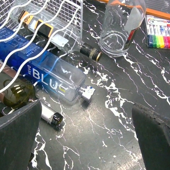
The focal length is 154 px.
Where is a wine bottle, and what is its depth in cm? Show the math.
Pixel: (119, 30)
Endpoints: (103, 23), (136, 30)
Apparent size = √((136 − 103)² + (30 − 23)²) = 34 px
Physical size ≈ 8.4 cm
Distance = focal length × physical size ÷ apparent size = 154 × 8.4 ÷ 34 = 38.0 cm
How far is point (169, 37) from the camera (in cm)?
48.5
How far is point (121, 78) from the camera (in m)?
0.428
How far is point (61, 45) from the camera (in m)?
0.394
